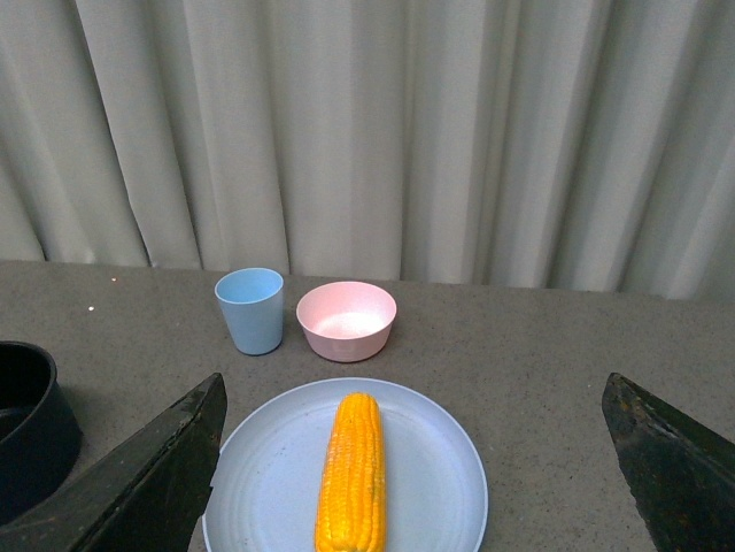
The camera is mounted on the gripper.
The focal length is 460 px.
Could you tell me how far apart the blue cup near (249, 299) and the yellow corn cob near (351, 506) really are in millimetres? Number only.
314
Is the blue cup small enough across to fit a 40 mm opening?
No
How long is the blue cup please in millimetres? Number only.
105
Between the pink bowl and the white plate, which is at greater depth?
pink bowl
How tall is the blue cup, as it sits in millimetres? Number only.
83
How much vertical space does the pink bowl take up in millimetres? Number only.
43
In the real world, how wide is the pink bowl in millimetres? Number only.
112
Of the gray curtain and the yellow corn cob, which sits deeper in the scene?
gray curtain
